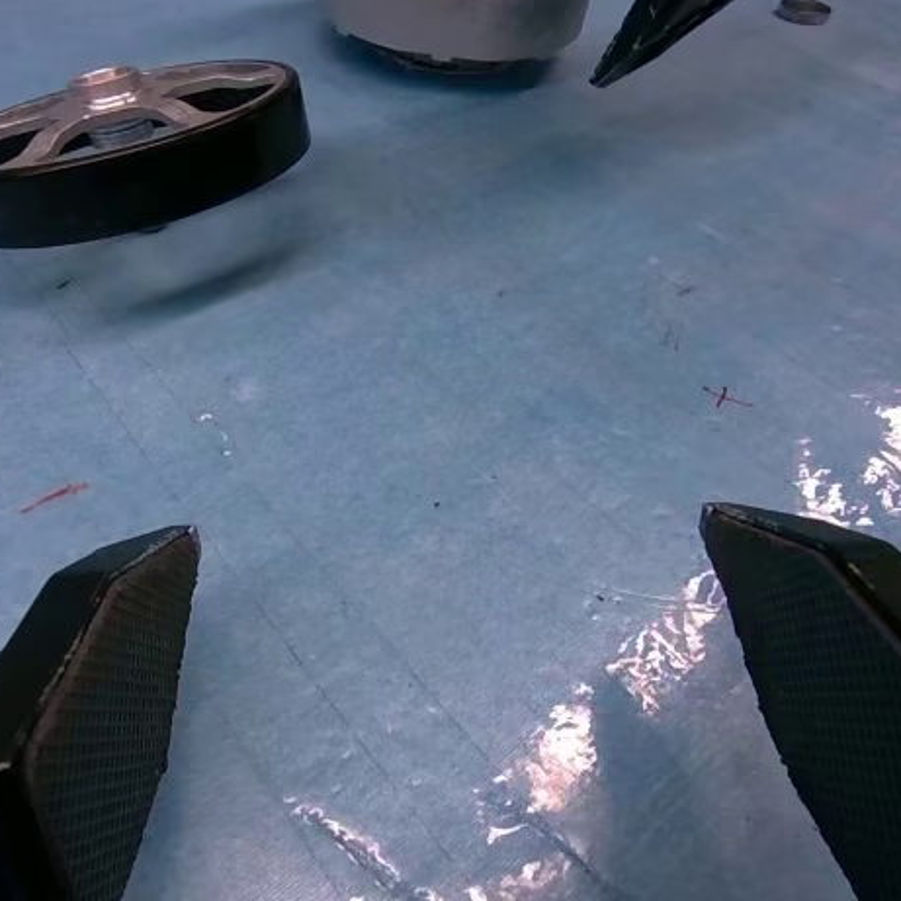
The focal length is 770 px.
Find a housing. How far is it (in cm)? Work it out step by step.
Position in the image: (458, 6)
Edges: (325, 19), (583, 19)
Size in the image = 583 − 325 = 258 px
Physical size ≈ 8.3 cm
Distance from the camera = focal length × physical size / size in the image = 770 × 8.3 / 258 = 24.8 cm
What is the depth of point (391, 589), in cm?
12.2
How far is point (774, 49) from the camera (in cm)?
28.7
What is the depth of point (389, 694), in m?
0.110
